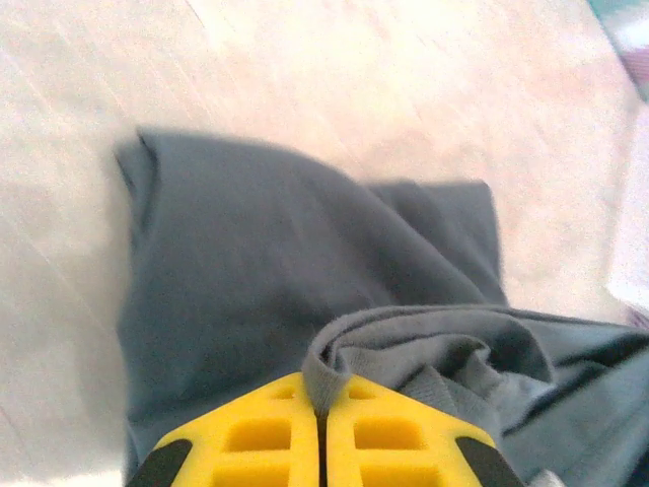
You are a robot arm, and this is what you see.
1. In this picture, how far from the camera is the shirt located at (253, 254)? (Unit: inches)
The camera is 7.8 in from the shirt located at (253, 254).
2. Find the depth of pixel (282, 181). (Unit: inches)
Roughly 8.2 in.
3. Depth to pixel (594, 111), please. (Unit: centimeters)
48.4 cm from the camera.
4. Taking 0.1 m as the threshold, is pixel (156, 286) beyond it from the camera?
yes
